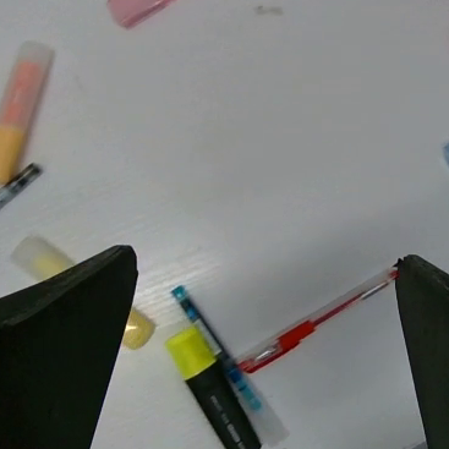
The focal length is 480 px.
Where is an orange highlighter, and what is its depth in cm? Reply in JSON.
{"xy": [4, 147], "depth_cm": 36.4}
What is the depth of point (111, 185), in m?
0.383
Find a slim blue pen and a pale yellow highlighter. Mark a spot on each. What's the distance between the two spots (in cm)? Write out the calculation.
Slim blue pen: pixel (180, 294), depth ≈ 37.0 cm
Pale yellow highlighter: pixel (36, 256), depth ≈ 35.9 cm
Offset across the image ≈ 11.1 cm
Depth offset = 37.0 - 35.9 = 1.1 cm
Distance = sqrt(offset across the image^2 + depth offset^2) = sqrt(11.1^2 + 1.1^2) = 11.2 cm
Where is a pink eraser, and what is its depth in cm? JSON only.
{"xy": [137, 3], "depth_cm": 40.7}
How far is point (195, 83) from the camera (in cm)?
40.7
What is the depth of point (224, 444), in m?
0.351
